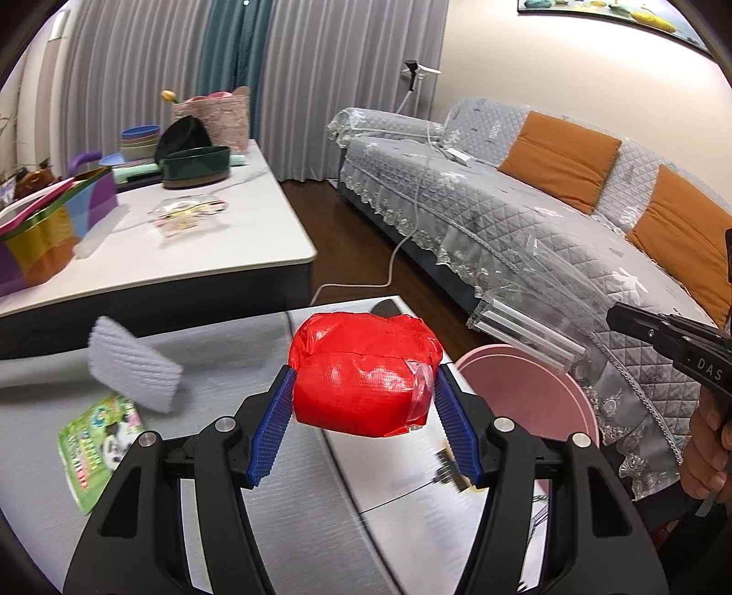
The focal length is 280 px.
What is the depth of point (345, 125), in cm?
137.8
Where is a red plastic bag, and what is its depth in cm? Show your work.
Pixel: (367, 370)
Opposite edges: (297, 372), (433, 378)
Size in pixels = sqrt((433 - 297)**2 + (378 - 372)**2) = 136 px
True size ~ 5.7 cm
Depth = focal length * true size / size in pixels = 280 * 5.7 / 136 = 11.7 cm
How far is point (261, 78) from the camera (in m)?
1.352
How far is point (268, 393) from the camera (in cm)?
9.3
